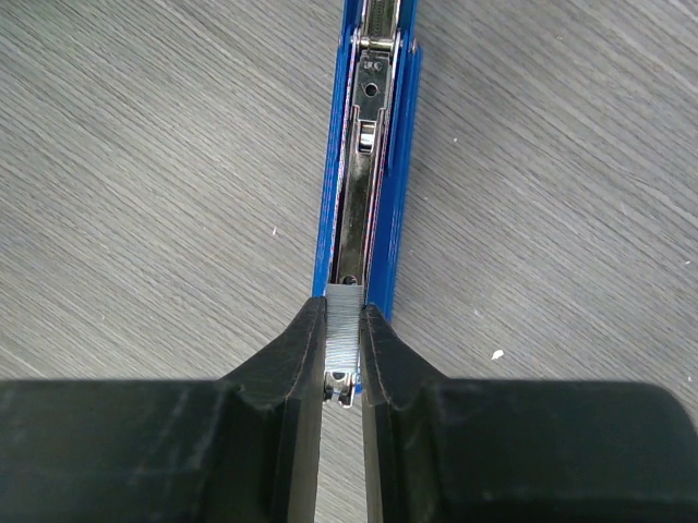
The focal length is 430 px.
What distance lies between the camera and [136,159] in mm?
189

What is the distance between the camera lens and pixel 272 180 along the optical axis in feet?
0.60

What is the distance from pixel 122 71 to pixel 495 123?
0.16 meters

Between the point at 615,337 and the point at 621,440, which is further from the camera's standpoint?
the point at 615,337

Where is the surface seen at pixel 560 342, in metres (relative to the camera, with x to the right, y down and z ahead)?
(0.092, 0.036, 0.187)

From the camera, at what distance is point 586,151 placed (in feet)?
0.54

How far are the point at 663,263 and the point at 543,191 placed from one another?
58 millimetres

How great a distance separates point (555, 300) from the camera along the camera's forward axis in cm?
18.2

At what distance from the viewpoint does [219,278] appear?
0.653 ft

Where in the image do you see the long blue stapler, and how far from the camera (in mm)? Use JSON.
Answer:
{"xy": [369, 131], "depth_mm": 148}

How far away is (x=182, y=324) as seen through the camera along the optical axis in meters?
0.21

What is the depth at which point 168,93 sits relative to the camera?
18.0 cm

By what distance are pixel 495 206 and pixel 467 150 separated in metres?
0.03

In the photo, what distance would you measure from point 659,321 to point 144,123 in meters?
0.24

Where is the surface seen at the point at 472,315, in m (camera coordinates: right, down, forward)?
(0.054, 0.024, 0.188)

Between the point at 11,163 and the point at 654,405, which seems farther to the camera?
the point at 11,163

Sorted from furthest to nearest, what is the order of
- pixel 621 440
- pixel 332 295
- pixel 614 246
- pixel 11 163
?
pixel 11 163 > pixel 614 246 > pixel 332 295 > pixel 621 440

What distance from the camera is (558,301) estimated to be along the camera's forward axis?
182mm
